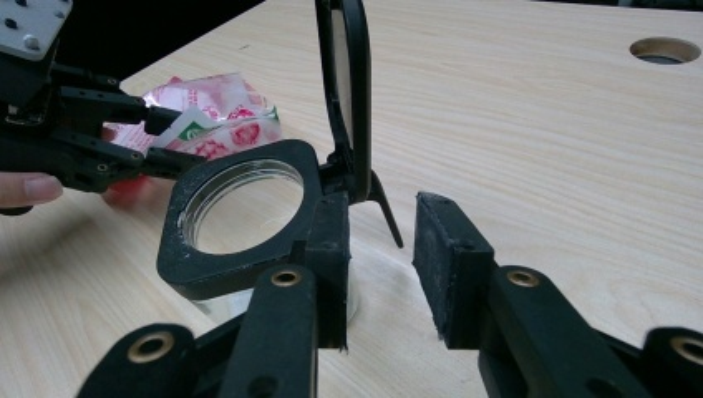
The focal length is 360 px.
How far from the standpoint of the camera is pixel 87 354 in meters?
0.22

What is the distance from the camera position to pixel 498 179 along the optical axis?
250mm

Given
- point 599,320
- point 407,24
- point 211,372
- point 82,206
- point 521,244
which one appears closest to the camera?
point 211,372

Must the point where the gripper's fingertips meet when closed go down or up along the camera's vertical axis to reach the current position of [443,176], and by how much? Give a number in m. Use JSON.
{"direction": "up", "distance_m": 0.023}

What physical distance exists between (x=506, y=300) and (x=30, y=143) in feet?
0.86

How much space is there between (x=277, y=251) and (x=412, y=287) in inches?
4.02

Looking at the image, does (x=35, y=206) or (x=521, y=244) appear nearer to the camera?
(x=521, y=244)

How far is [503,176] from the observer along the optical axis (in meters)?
0.25

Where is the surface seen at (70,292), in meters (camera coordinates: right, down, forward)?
(-0.197, 0.066, 0.251)

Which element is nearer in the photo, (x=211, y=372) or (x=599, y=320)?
(x=211, y=372)

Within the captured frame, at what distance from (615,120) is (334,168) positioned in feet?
0.78

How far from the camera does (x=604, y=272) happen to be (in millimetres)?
193

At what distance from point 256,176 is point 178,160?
10.9cm

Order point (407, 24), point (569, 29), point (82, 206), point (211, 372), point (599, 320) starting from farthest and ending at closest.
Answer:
point (407, 24)
point (569, 29)
point (82, 206)
point (599, 320)
point (211, 372)

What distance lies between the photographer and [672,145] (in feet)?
0.80

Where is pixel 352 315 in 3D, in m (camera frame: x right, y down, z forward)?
(0.001, 0.066, 0.202)

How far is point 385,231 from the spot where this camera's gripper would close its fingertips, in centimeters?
12.8

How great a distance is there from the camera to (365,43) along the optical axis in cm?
7.9

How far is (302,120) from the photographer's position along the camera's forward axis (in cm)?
34.4

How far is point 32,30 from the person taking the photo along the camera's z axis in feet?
0.61

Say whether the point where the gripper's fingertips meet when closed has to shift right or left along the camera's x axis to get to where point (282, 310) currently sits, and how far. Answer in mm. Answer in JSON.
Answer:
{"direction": "left", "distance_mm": 20}

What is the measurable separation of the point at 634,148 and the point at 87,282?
1.300 feet

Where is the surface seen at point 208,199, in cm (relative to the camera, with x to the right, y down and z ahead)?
(-7.1, 0.1, 17.9)

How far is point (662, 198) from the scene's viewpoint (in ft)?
0.71

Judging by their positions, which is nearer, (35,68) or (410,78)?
(35,68)

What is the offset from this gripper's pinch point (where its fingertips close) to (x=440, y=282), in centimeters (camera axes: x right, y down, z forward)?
(1.2, 1.3, -3.0)

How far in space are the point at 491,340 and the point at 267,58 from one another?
17.70 inches
